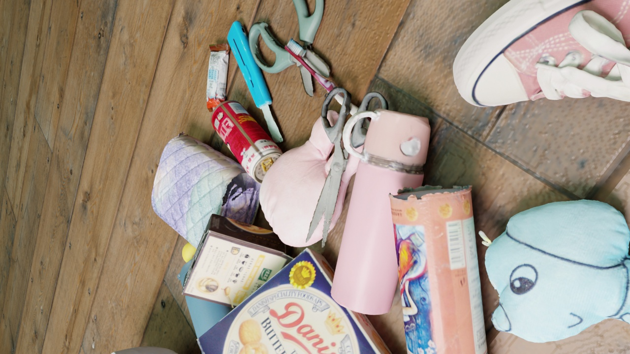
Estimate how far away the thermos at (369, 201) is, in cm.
44.9
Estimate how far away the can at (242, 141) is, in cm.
61.6
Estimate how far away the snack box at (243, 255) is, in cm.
59.9
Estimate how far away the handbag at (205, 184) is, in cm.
68.3
